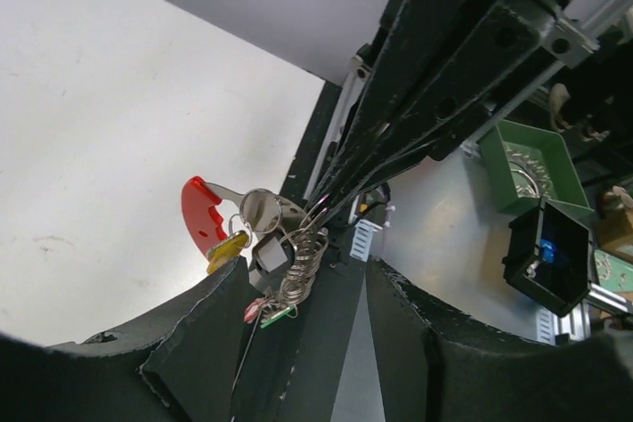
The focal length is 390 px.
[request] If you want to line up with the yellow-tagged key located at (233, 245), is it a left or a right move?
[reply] Should be left.
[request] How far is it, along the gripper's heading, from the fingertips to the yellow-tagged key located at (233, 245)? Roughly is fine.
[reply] Around 0.04 m forward.
